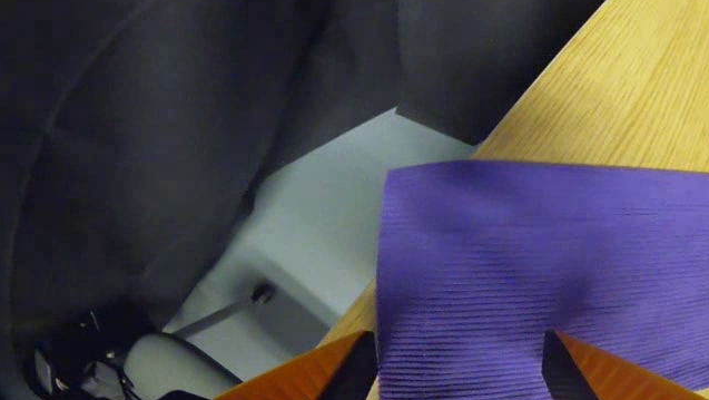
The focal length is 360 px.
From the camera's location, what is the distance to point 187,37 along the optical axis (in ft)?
1.107

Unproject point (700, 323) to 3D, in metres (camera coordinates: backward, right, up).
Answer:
(-0.113, 0.180, -0.082)

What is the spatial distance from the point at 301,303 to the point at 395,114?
0.617 m

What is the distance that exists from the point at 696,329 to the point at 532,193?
0.134 metres

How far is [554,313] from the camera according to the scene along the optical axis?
5.35 inches

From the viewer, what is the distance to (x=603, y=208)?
5.58 inches

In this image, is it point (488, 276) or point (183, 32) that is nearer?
point (488, 276)

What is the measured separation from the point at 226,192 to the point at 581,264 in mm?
583

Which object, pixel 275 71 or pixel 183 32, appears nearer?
pixel 183 32

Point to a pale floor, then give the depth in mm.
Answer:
[328, 223], 894 mm

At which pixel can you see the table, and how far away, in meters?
(695,68), 0.153 meters

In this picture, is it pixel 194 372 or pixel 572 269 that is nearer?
pixel 572 269

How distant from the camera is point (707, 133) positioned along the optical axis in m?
0.143

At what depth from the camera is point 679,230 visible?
130 mm

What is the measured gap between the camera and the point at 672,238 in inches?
5.11

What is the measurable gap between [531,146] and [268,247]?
2.671ft

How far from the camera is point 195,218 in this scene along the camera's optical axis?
0.569m

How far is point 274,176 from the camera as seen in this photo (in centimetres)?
92.5

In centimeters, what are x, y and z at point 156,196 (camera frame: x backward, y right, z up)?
(-45.6, -29.0, 0.5)
